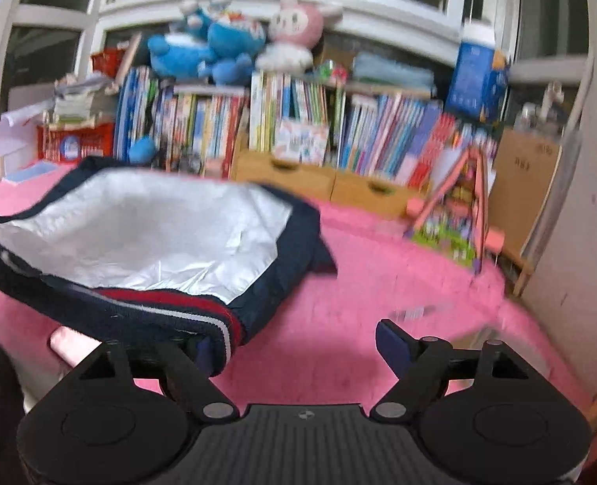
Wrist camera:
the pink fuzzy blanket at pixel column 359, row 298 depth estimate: 14.5 inches.
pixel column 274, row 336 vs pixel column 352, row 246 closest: Pixel column 274, row 336.
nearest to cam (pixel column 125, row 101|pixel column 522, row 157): Pixel column 522, row 157.
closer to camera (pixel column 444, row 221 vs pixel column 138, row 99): Pixel column 444, row 221.
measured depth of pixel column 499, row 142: 21.9 inches.
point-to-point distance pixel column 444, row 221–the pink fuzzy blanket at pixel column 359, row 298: 11.1 inches.
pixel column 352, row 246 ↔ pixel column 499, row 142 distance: 18.1 inches.
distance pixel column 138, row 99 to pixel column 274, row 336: 27.9 inches.
